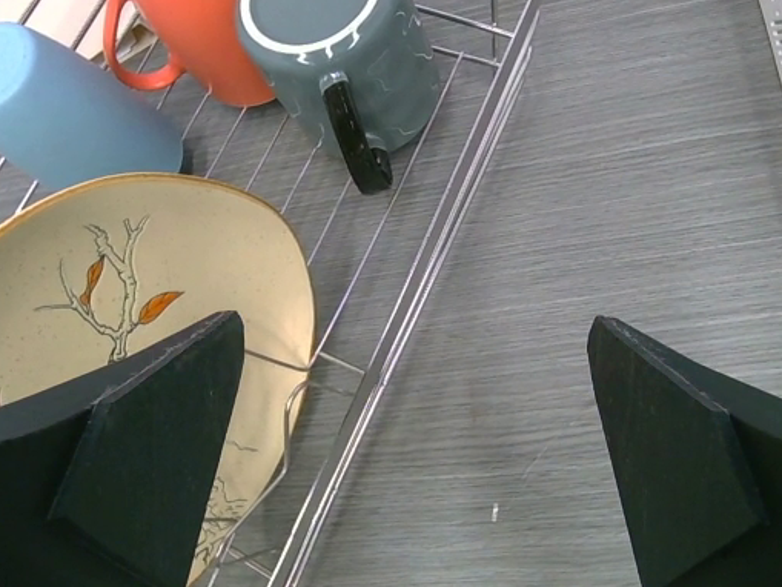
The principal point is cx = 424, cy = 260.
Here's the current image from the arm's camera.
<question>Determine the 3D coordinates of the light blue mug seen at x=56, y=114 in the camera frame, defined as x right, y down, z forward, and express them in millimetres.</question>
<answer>(-179, -71, 289)</answer>
